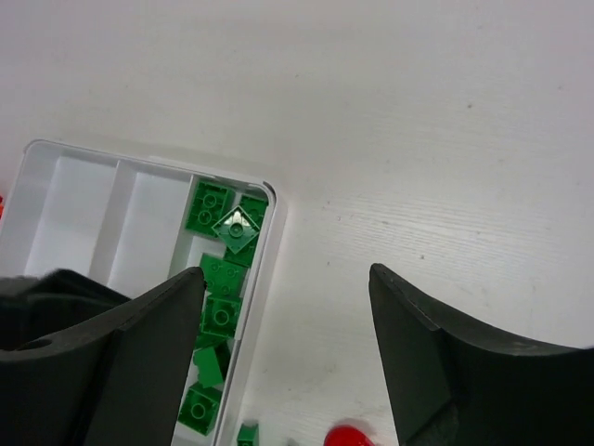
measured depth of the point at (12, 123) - 42.4 cm.
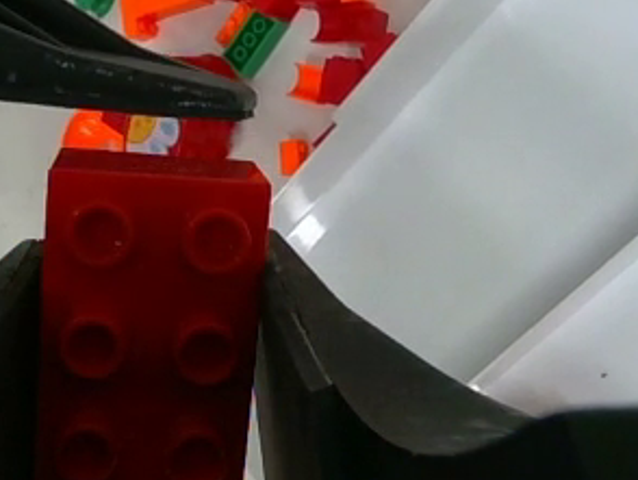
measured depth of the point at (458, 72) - 34.8 cm.
